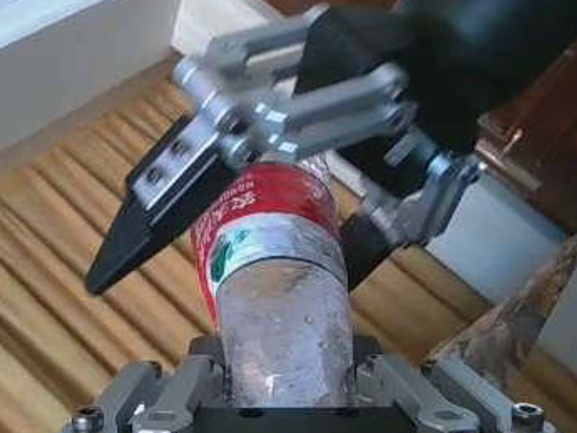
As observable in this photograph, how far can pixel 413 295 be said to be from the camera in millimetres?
2159

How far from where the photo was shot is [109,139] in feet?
7.462

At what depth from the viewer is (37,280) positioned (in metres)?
1.894

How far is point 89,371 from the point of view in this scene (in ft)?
5.823

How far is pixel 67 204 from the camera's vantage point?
2.076 metres

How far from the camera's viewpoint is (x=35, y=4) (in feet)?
5.019

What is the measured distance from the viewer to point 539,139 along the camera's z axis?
1813 millimetres
